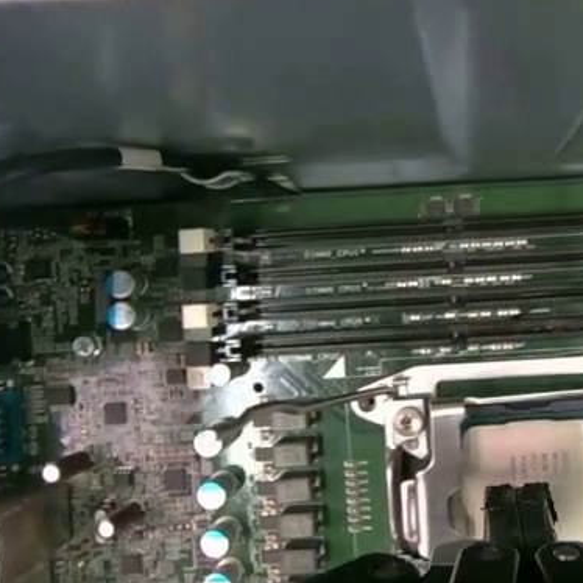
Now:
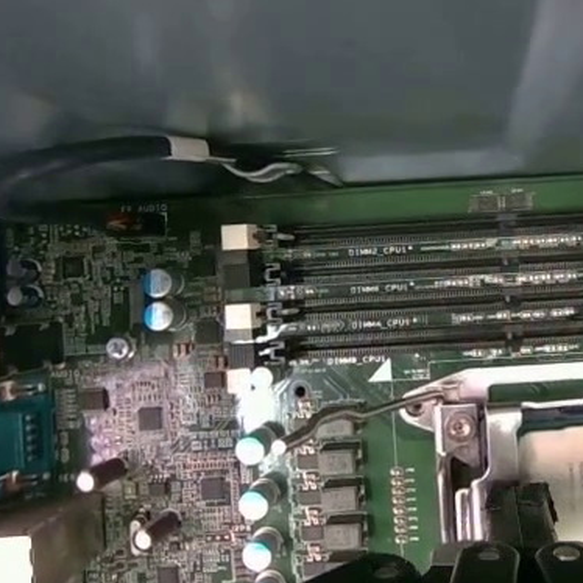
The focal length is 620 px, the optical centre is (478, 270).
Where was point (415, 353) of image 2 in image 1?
[367, 350]
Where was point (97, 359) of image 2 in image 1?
[64, 356]
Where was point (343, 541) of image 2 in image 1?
[298, 530]
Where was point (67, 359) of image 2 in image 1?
[36, 356]
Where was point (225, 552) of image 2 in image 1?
[186, 541]
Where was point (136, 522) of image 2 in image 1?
[101, 512]
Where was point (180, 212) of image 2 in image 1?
[144, 217]
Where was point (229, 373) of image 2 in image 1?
[190, 370]
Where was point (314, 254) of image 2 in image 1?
[271, 257]
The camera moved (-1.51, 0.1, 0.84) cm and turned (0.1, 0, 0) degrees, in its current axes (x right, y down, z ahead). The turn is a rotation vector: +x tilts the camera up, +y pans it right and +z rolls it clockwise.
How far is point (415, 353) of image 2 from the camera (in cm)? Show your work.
Same point in image 1: (367, 350)
Lens distortion: small
Without the rotation = (367, 350) rotated by (-0.1, 0, 0) degrees = (367, 351)
Parallax in x = 367 - 415 = -48 px
Pixels from centre = 367 - 478 = -111 px
Depth = (focal length * move right - pixels from centre * move ahead) / parallax = (620 * (-1.51) - (-111) * 0.84) / (-48) = (-936.2 - (-93.24)) / (-48) = -842.96 / (-48) = 17.6 cm
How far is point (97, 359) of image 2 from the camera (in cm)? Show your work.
Same point in image 1: (64, 356)
Lens distortion: small
Without the rotation = (64, 356) rotated by (-0.1, 0, 0) degrees = (64, 357)
Parallax in x = 64 - 97 = -33 px
Pixels from centre = 64 - 478 = -414 px
Depth = (focal length * move right - pixels from centre * move ahead) / parallax = (620 * (-1.51) - (-414) * 0.84) / (-33) = (-936.2 - (-347.76)) / (-33) = -588.44 / (-33) = 17.8 cm
